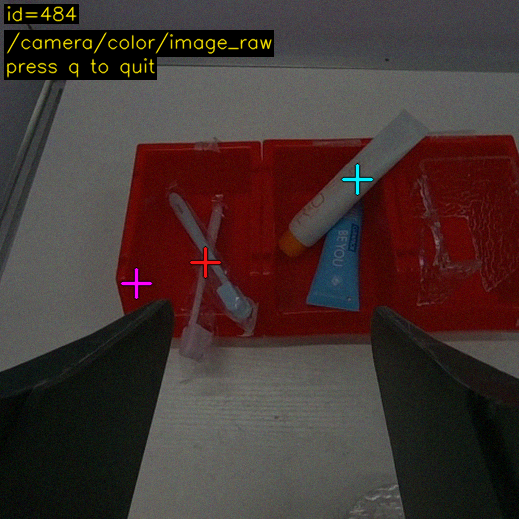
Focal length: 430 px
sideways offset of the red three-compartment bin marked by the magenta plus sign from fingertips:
left: 13 centimetres
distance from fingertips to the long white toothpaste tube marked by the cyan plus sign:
26 centimetres
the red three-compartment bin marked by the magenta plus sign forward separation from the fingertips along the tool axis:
14 centimetres
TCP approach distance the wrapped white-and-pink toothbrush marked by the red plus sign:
17 centimetres
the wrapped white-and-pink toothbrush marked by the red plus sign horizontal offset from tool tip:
left: 7 centimetres
